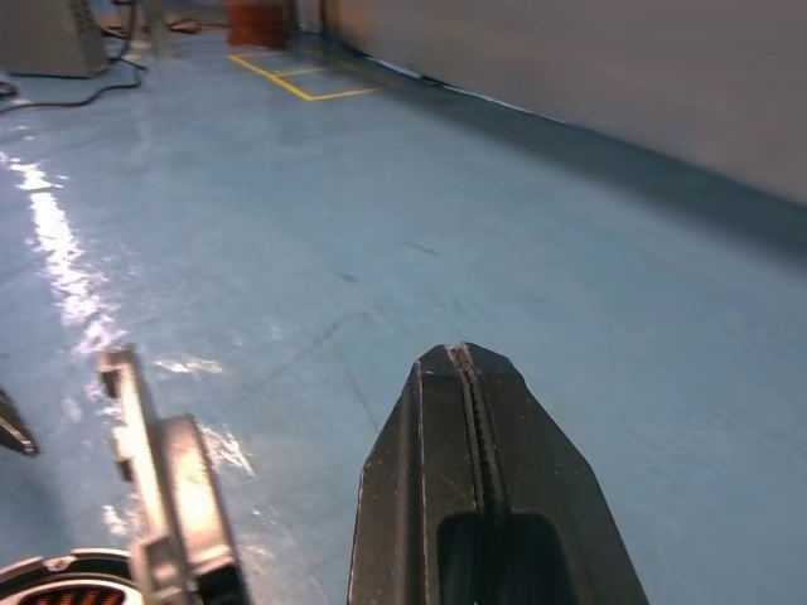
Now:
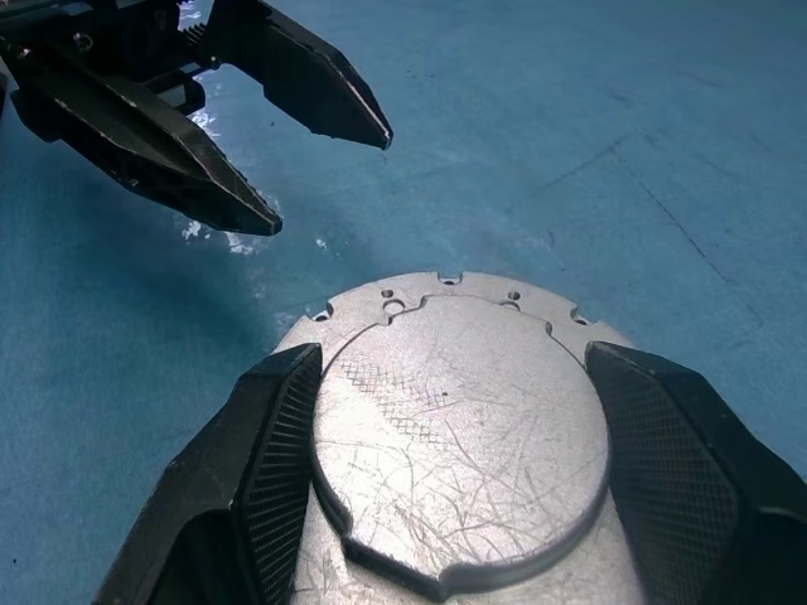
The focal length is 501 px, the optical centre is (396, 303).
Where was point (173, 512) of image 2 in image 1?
on the gripper
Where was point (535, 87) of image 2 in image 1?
[276, 277]
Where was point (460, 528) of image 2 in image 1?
out of view
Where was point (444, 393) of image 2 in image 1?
out of view
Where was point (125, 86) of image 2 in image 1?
out of view
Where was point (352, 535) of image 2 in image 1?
out of view
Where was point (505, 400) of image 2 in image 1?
out of view
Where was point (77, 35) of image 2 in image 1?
out of view
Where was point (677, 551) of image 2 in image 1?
on the gripper
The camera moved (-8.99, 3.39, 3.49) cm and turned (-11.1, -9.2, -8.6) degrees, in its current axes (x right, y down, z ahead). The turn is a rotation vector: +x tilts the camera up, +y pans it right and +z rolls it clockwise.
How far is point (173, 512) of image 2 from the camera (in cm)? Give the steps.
Match in image 1: it moves with the camera, so can't triangulate
Depth ≈ 6.0 cm
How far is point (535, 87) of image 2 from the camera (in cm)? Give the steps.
Match in image 1: (276, 277)
Lens distortion: small
Corrected for the turn = (276, 277) rotated by (11.1, 9.2, 8.6) degrees = (369, 167)
Shift in x = 369 - 535 = -166 px
Pixels from centre = 369 - 396 = -27 px
Depth = (focal length * move right - pixels from centre * move ahead) / shift = (501 * (-8.99) - (-27) * 3.49) / (-166) = (-4503.99 - (-94.23)) / (-166) = -4409.76 / (-166) = 26.6 cm
